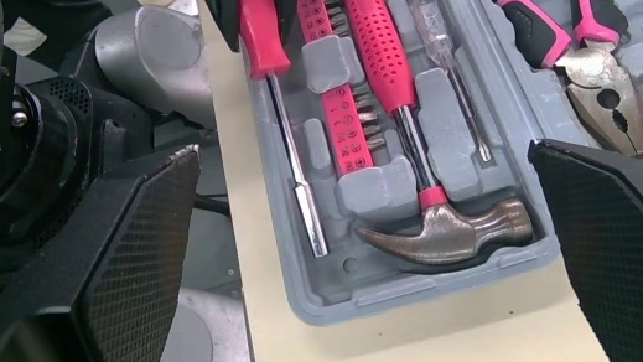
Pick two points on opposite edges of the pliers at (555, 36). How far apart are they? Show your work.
Physical size ≈ 4.8 cm
Endpoints: (521, 53), (618, 8)
Size in pixels = sqrt((618 - 521)^2 + (53 - 8)^2) = 107 px
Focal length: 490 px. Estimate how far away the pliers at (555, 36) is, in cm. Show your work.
Depth = focal length * physical size / size in pixels = 490 * 4.8 / 107 = 22.0 cm
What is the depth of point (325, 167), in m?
0.239
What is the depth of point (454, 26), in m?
0.249
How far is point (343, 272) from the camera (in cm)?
22.3
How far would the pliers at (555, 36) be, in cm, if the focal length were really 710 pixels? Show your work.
Depth = focal length * physical size / size in pixels = 710 * 4.8 / 107 = 31.9 cm
